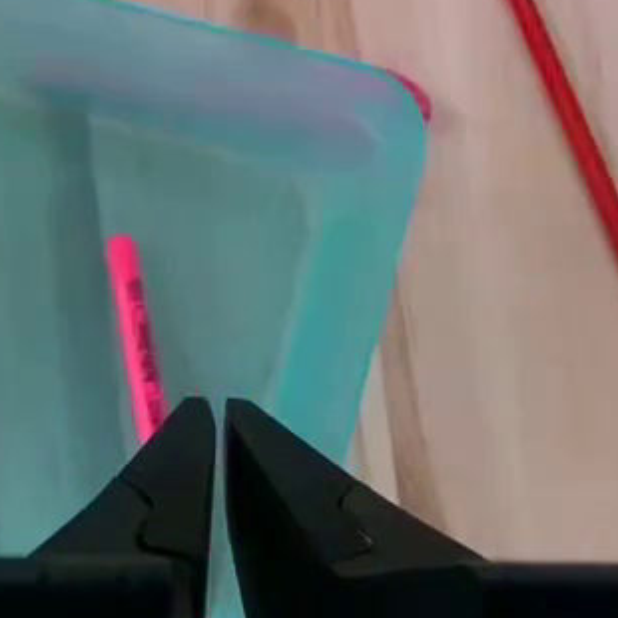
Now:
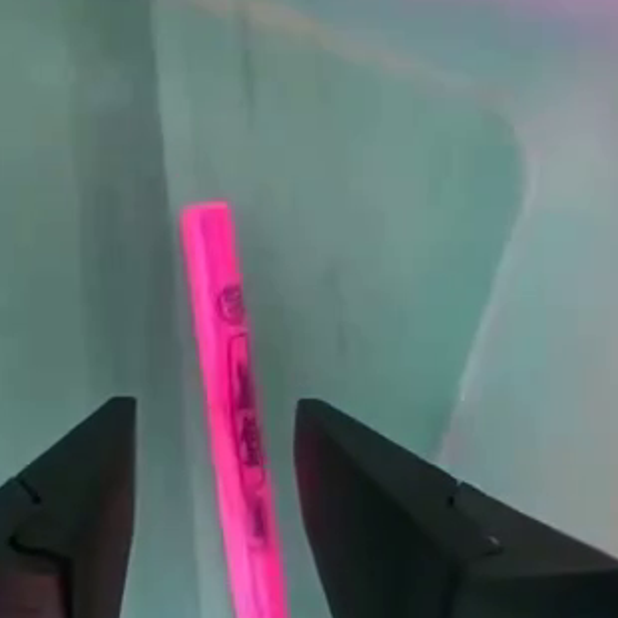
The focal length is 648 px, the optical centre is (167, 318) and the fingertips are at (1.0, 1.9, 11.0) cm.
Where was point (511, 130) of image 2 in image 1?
[300, 198]
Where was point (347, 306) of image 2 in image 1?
[203, 302]
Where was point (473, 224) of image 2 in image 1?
[279, 254]
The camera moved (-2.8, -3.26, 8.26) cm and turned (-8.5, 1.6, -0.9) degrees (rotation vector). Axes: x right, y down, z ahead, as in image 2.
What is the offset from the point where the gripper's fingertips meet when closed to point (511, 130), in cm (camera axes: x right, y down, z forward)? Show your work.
In image 1: (300, 198)
Lens distortion: small
With the camera's turn undone = (300, 198) rotated by (8.5, -1.6, 0.9) degrees = (289, 98)
Shift in x = 289 - 511 = -222 px
Pixels from centre = 289 - 167 = 122 px
Depth = (focal length * move right - pixels from centre * move ahead) / shift = (648 * (-2.8) - 122 * 8.26) / (-222) = (-1814.4 - 1007.72) / (-222) = -2822.12 / (-222) = 12.7 cm
Right of the camera = (x - centre x) * depth / focal length = (511 - 167) * 12.7 / 648 = 6.7 cm
Down from the camera = (y - centre y) * depth / focal length = (130 - 318) * 12.7 / 648 = -3.7 cm
From the fingertips = (right, down, depth) - fingertips = (6.7, -3.7, 12.7) - (1.0, 1.9, 11.0) = (5.7, -5.6, 1.7) cm
Between the fingers? no
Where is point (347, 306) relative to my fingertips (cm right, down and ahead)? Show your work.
In image 1: (203, 302)
Lens distortion: small
With the camera's turn undone = (203, 302) rotated by (8.5, -1.6, 0.9) degrees = (186, 205)
Shift in x = 186 - 347 = -161 px
Pixels from centre = 186 - 167 = 19 px
Depth = (focal length * move right - pixels from centre * move ahead) / shift = (648 * (-2.8) - 19 * 8.26) / (-161) = (-1814.4 - 156.94) / (-161) = -1971.34 / (-161) = 12.2 cm
Right of the camera = (x - centre x) * depth / focal length = (347 - 167) * 12.2 / 648 = 3.4 cm
Down from the camera = (y - centre y) * depth / focal length = (306 - 318) * 12.2 / 648 = -0.2 cm
From the fingertips = (right, down, depth) - fingertips = (3.4, -0.2, 12.2) - (1.0, 1.9, 11.0) = (2.4, -2.1, 1.2) cm
Between the fingers? no
